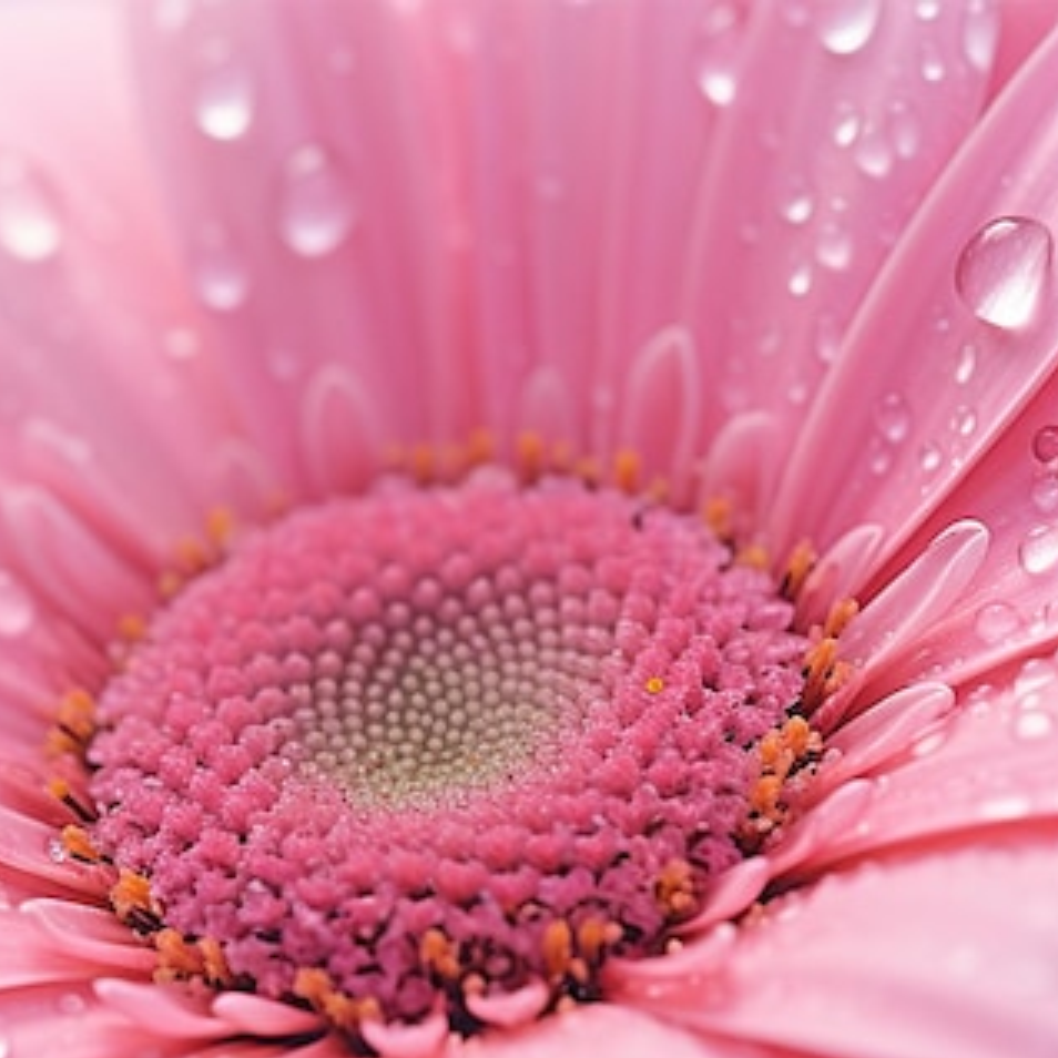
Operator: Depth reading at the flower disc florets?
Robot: 5.9 inches
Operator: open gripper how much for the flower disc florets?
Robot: 1.1 inches
